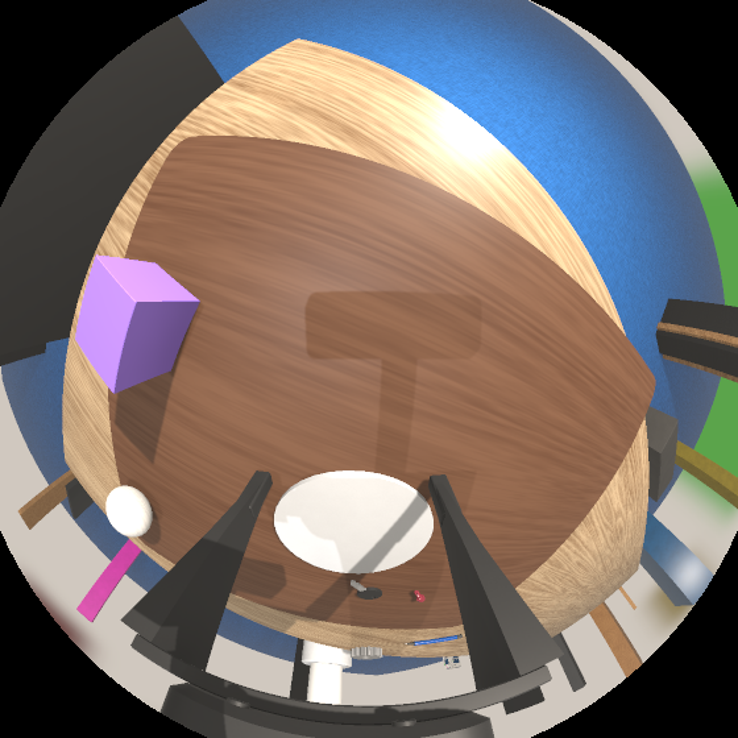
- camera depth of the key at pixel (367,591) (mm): 149
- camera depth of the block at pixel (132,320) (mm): 61
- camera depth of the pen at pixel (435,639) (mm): 206
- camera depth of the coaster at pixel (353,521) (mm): 126
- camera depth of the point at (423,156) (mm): 89
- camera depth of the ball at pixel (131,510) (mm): 101
